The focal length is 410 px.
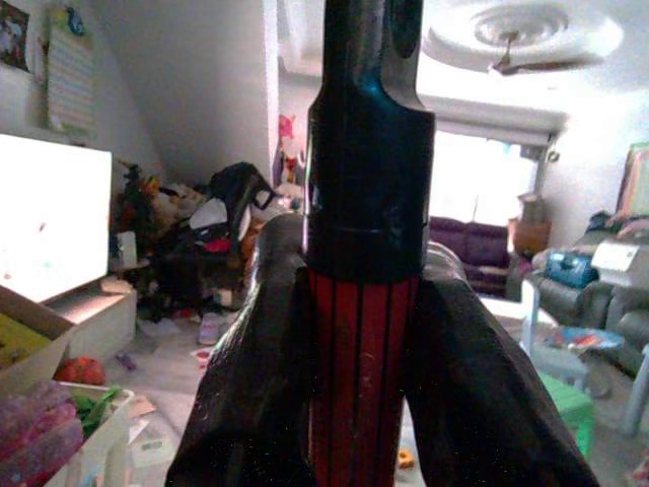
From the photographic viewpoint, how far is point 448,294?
0.247 feet

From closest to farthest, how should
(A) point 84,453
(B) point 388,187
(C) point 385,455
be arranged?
(B) point 388,187 → (C) point 385,455 → (A) point 84,453

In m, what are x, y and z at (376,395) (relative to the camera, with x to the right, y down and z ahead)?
(0.009, 0.029, 0.077)

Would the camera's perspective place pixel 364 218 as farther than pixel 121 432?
No

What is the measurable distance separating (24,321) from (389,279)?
46.56 inches

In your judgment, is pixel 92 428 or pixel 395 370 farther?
pixel 92 428

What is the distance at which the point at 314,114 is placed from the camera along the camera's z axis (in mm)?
69

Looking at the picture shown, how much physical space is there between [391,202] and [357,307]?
19 millimetres

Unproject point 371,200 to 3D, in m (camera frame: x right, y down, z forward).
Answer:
(0.007, -0.007, 0.065)

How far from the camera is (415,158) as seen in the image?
0.214ft

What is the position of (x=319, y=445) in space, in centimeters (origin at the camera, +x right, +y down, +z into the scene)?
(-0.2, 4.1, 8.2)

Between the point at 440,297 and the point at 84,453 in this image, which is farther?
the point at 84,453

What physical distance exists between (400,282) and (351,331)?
1.2 centimetres

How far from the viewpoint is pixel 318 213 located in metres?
0.069

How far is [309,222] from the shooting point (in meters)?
0.072

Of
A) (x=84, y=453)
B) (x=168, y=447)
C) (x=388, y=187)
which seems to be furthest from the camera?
(x=168, y=447)

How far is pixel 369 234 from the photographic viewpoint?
0.217 ft

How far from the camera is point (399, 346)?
0.075 meters

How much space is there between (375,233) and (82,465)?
0.995m

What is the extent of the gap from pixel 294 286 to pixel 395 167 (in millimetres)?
27

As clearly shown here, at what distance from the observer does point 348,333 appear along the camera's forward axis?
72 mm

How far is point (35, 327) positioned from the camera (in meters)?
0.972
